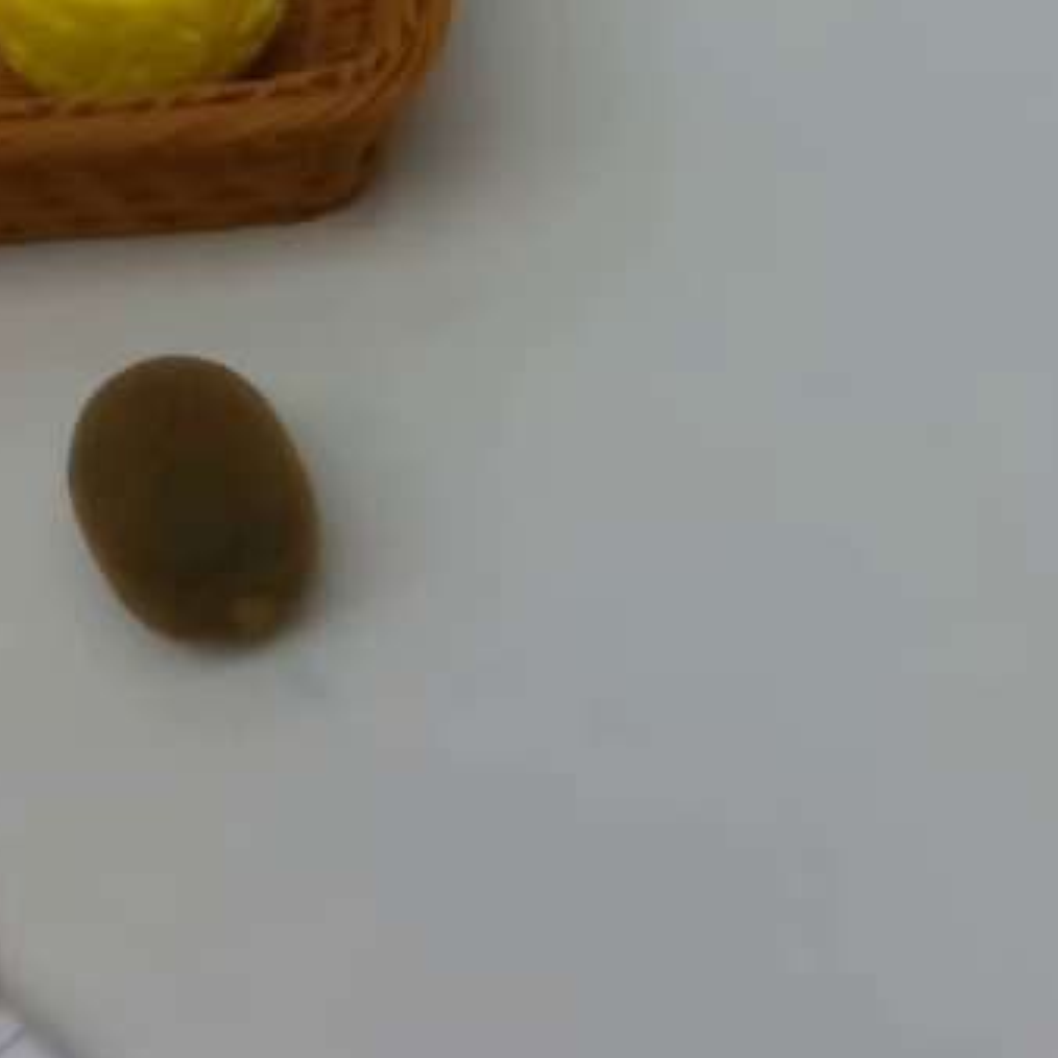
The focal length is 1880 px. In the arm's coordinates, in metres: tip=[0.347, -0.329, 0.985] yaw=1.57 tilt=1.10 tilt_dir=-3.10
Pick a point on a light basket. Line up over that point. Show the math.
Light basket: pixel (48, 164)
Going straight down, the gripper lands: below the picture
Gap right in the picture ~ -0.160 m
Gap up in the picture ~ 0.307 m
Picture right, in the arm's axes = (cos(yaw), sin(yaw)) = (cos(1.57), sin(1.57)) = (0.001, 1.000)
Picture up, in the arm's axes = (-sin(yaw), cos(yaw)) = (-1.000, 0.001)
Move = gap right * picture right + gap up * picture up = -0.160 * (0.001, 1.000) + 0.307 * (-1.000, 0.001) = (-0.307, -0.160) m
Goal = tip + move = (0.347, -0.329) + (-0.307, -0.160) = (0.040, -0.489) m
Distance to move = sqrt((-0.307)**2 + (-0.160)**2) = 0.346 m
Lined up before moving (within 0.02 m)? 0.346 >= 0.02, so no
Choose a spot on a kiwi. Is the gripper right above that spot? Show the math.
Kiwi: pixel (192, 499)
Going straight down, the gripper lands: below the picture
Gap right in the picture ~ -0.108 m
Gap up in the picture ~ 0.197 m
Picture right, in the arm's axes = (cos(yaw), sin(yaw)) = (cos(1.57), sin(1.57)) = (0.001, 1.000)
Picture up, in the arm's axes = (-sin(yaw), cos(yaw)) = (-1.000, 0.001)
Move = gap right * picture right + gap up * picture up = -0.108 * (0.001, 1.000) + 0.197 * (-1.000, 0.001) = (-0.197, -0.108) m
Goal = tip + move = (0.347, -0.329) + (-0.197, -0.108) = (0.150, -0.437) m
Distance to move = sqrt((-0.197)**2 + (-0.108)**2) = 0.225 m
Lined up (within 0.02 m)? 0.225 >= 0.02, so no
